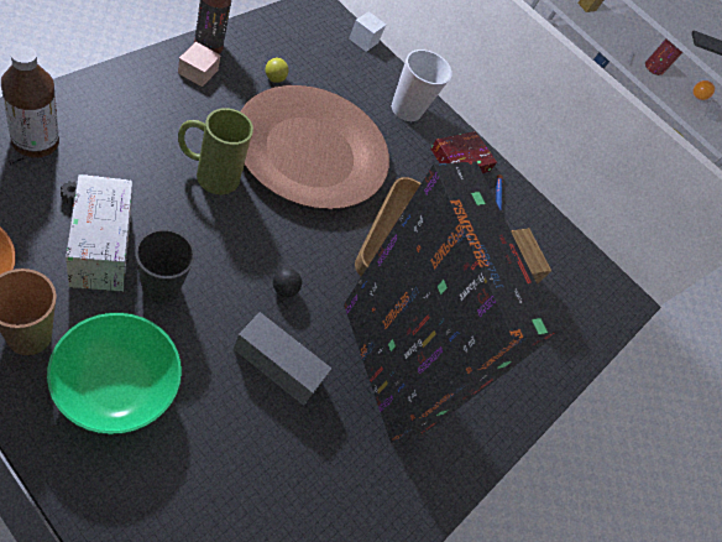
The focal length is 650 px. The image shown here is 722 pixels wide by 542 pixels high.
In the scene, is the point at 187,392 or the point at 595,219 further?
the point at 595,219

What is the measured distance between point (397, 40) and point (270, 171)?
0.521 m

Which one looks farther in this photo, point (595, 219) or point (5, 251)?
point (595, 219)

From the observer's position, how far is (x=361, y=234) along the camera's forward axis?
0.998m

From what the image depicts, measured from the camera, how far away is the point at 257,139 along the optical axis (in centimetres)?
101.9

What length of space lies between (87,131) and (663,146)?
89.5 cm

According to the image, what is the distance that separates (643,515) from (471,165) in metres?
1.317

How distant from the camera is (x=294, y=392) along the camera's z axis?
31.98 inches

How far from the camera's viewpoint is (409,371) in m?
0.769

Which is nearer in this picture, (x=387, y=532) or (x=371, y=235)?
(x=387, y=532)

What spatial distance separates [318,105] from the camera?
1096mm

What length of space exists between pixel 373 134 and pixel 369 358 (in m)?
0.411

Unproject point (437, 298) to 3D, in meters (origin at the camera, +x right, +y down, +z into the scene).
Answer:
(0.080, 0.030, 0.699)

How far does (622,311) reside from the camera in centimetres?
108.9

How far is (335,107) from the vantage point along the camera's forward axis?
43.39 inches

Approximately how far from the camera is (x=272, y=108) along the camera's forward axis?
3.475 ft

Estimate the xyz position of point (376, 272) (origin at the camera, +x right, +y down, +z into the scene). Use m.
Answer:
(0.018, 0.002, 0.819)
